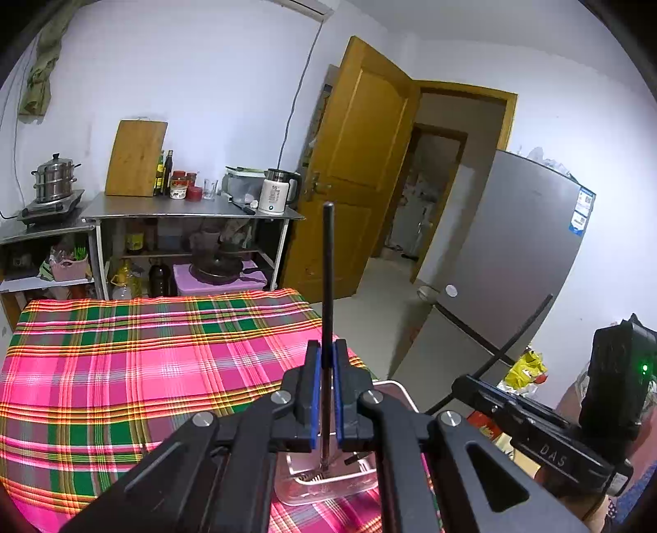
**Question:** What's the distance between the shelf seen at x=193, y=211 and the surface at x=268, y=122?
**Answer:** 0.82 metres

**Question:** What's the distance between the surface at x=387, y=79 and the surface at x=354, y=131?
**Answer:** 0.51 metres

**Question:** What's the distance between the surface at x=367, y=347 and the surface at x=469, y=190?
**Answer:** 2.02 metres

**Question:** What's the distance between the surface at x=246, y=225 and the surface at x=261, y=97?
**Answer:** 0.86 metres

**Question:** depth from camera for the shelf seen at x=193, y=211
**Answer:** I'd say 1.04 metres.

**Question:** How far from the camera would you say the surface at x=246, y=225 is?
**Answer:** I'd say 1.51 metres.

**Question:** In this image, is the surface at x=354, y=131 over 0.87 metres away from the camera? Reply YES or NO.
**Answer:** YES.

